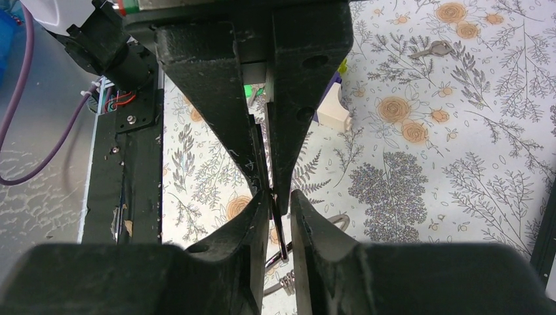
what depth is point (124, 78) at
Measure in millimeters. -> Close to 448 mm.
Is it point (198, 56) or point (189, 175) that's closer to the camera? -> Looks like point (198, 56).
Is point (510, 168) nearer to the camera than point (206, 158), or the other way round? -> Point (510, 168), I think.
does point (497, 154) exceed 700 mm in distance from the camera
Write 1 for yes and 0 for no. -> 0
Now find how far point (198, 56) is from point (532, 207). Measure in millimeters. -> Somewhere around 368 mm.
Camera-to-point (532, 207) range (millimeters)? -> That's 293 mm.
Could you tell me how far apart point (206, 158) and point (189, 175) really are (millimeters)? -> I get 34 mm.
